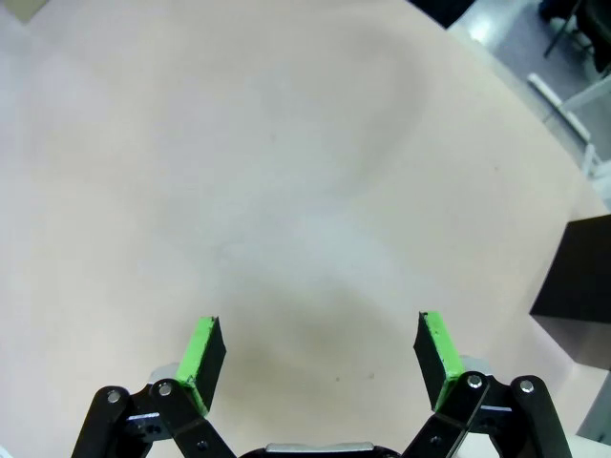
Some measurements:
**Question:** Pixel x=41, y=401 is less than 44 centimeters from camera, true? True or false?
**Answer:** true

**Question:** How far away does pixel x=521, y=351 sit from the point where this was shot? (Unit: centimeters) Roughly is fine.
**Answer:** roughly 27 centimeters

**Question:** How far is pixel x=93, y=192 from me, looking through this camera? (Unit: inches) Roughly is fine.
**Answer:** roughly 9 inches

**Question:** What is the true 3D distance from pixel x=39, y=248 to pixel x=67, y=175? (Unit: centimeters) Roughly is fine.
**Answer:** roughly 6 centimeters

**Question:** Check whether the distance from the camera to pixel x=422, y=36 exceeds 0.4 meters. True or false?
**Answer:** false

